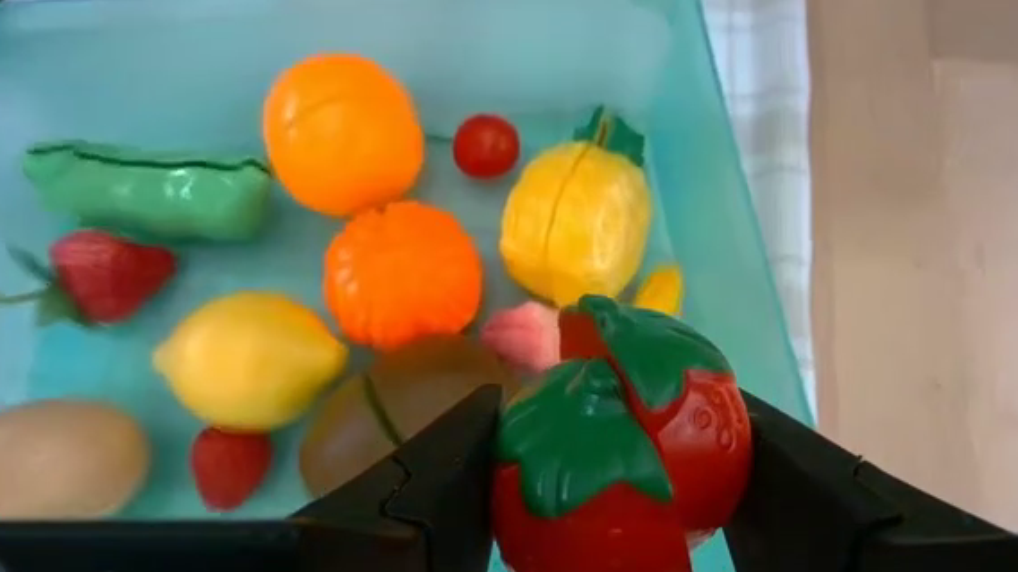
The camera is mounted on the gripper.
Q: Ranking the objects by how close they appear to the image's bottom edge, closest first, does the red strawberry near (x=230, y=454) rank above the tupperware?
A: Yes
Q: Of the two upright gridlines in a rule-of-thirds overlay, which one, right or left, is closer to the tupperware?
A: Left
